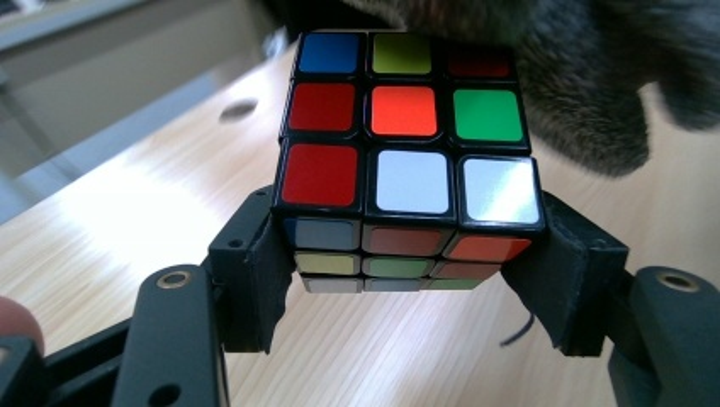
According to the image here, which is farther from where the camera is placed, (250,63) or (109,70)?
(250,63)

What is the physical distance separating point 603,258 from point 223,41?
1.918 m

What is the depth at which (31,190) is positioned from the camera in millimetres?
1279

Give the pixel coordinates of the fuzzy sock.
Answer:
(586, 77)

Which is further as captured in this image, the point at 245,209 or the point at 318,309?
the point at 318,309

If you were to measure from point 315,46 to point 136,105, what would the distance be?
1.666 metres

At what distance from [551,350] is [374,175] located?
0.156 meters

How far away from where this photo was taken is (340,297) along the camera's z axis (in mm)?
228

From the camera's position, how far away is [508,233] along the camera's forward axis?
0.078 meters

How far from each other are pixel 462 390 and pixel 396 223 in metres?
0.136

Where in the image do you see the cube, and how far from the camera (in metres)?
[408,153], 0.084 metres

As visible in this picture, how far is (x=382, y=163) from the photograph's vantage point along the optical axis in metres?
0.082

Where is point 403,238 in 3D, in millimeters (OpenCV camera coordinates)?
(10, 8, 82)

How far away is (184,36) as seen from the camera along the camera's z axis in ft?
5.088

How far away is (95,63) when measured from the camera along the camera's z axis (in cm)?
132.3

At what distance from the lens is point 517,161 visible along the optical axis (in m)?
0.084

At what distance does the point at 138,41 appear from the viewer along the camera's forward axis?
55.77 inches

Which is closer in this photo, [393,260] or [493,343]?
[393,260]

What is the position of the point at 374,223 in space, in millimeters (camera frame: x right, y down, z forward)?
(3, 4, 78)
